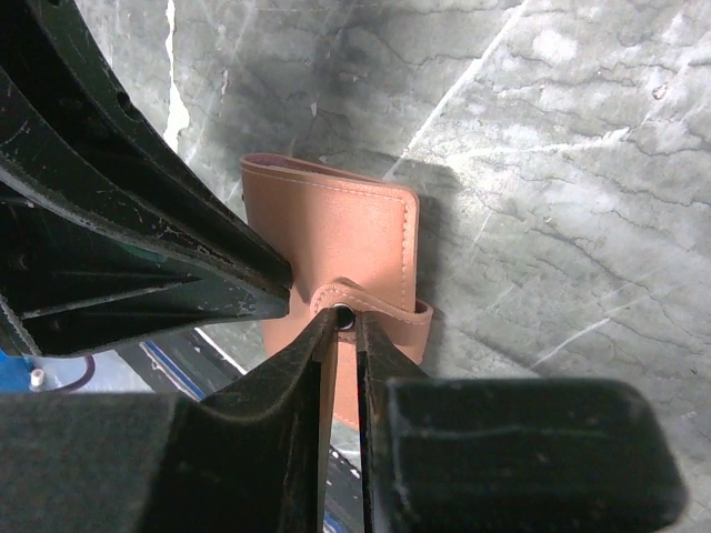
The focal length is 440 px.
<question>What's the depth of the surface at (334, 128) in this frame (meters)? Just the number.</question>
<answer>0.151</answer>
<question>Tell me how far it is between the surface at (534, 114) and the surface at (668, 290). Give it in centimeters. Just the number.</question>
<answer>5.5</answer>
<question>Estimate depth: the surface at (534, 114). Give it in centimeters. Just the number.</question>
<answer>11.1</answer>
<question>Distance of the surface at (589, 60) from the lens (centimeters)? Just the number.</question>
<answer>10.0</answer>
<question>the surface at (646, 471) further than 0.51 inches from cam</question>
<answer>yes</answer>
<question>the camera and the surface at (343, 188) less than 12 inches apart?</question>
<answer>yes</answer>
